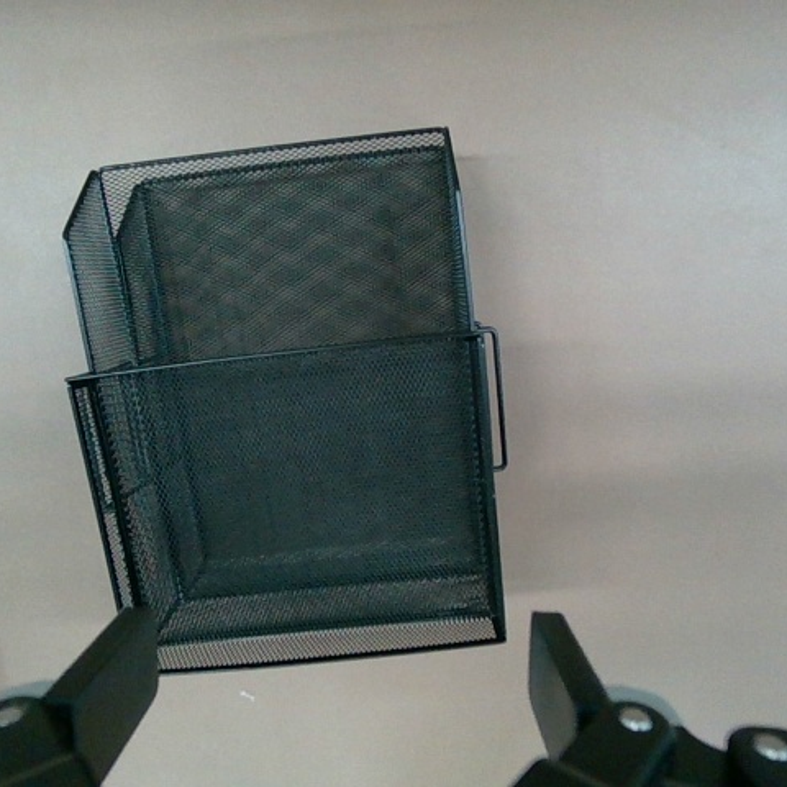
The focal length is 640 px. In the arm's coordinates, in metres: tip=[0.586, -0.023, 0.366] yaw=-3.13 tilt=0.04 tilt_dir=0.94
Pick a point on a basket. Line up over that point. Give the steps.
Basket: pixel (282, 400)
Spot straight below the gripper: (384, 403)
Gap right in the image ≈ -0.084 m
Gap up in the image ≈ 0.002 m
Image right, in the arm's axes = (cos(yaw), sin(yaw)) = (cos(-3.13), sin(-3.13)) = (-1.000, -0.012)
Image up, in the arm's axes = (-sin(yaw), cos(yaw)) = (0.012, -1.000)
Move = gap right × image right + gap up × image up = -0.084 × (-1.000, -0.012) + 0.002 × (0.012, -1.000) = (0.084, -0.001) m
Target = tip + move = (0.586, -0.023) + (0.084, -0.001) = (0.670, -0.024) m
Distance to move = √(0.084² + (-0.001)²) = 0.084 m
Lined up before moving (within 0.02 m)? 0.084 ≥ 0.02, so no
